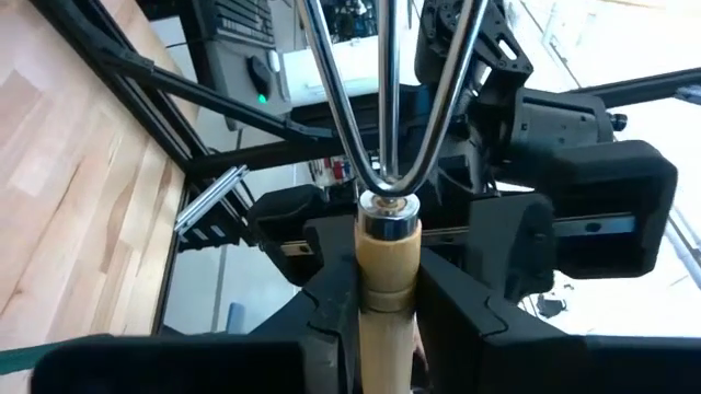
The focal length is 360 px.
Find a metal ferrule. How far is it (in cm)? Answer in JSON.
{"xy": [388, 217], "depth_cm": 8.7}
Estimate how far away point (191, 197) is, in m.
0.609
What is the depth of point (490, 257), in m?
0.131
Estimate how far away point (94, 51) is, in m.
0.407
